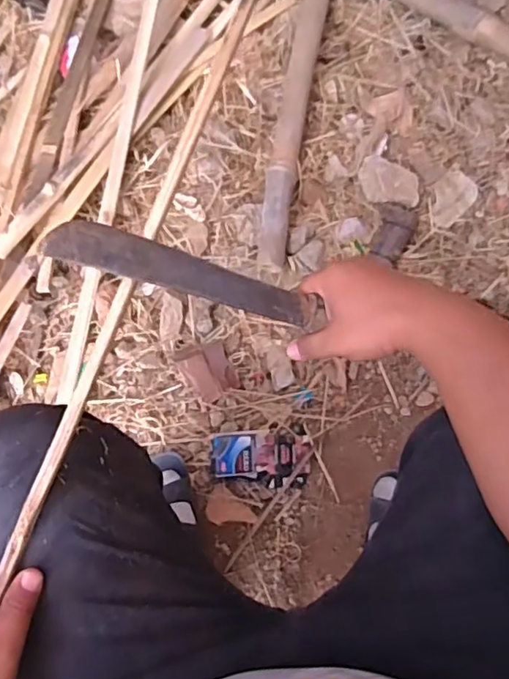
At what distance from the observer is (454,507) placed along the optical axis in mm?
431

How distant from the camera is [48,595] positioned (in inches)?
15.65

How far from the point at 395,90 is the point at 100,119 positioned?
19.40 inches

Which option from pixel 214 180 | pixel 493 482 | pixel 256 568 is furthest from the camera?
pixel 214 180

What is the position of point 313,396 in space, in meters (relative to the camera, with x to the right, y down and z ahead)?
(0.088, 0.090, 0.876)

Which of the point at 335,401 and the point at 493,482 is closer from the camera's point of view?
the point at 493,482

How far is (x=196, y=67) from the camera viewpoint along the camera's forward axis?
1.085 m

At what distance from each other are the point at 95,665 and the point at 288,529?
17.90 inches

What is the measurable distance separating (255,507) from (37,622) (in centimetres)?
46.5

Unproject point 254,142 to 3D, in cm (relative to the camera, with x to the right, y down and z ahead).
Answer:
(-0.1, -32.3, 104.4)

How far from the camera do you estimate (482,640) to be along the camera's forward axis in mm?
396

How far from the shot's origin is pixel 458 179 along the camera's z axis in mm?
996

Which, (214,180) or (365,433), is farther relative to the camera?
(214,180)

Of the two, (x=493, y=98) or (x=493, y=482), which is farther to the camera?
(x=493, y=98)

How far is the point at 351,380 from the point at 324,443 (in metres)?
0.106

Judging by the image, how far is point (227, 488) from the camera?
33.13 inches

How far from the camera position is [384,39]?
107.8cm

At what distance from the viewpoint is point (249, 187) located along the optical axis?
3.330 ft

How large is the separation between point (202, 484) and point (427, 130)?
2.232 ft

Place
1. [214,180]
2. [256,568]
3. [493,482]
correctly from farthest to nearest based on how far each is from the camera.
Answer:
1. [214,180]
2. [256,568]
3. [493,482]

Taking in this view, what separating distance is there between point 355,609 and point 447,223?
69.7 centimetres

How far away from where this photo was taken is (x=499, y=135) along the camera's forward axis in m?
1.012

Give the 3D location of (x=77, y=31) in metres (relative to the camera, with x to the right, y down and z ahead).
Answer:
(-0.317, -0.537, 1.123)
